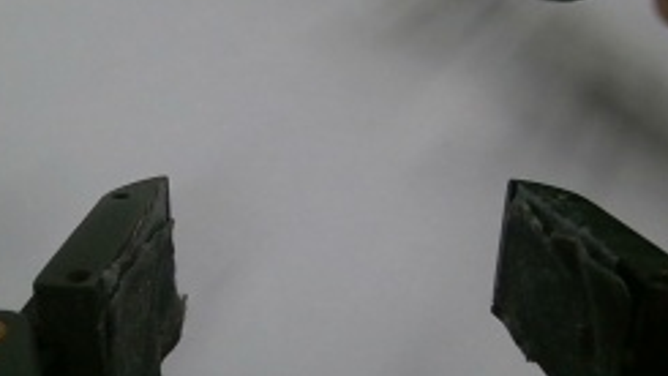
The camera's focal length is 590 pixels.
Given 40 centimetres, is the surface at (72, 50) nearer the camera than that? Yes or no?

Yes

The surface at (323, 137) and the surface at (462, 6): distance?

Roughly 0.134 metres in a straight line.

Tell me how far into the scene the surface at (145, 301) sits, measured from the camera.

Its depth is about 0.078 metres.

